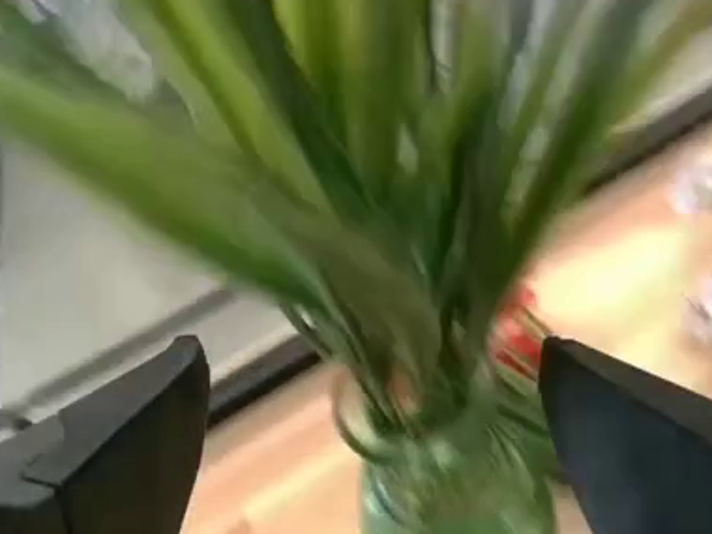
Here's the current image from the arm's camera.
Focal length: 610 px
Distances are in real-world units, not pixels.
I'd like to know the distance between pixel <463, 493> and pixel <210, 445>. A rough figure will do.
Answer: 19 centimetres
I'd like to know the distance between pixel <128, 533> and pixel <555, 326>. A rough figure will do.
Answer: 31 centimetres
I'd like to know the distance between pixel <696, 246> and pixel <690, 310>. A rough figure will do.
Answer: 5 centimetres
Compare the depth of pixel <690, 310> and pixel <647, 383>. Which is farther?
Answer: pixel <690, 310>
Of pixel <210, 445> and pixel <128, 533>, is the latter farther from the camera?
Answer: no
Pixel <696, 246> closer than 20 centimetres to the lens?
Answer: no
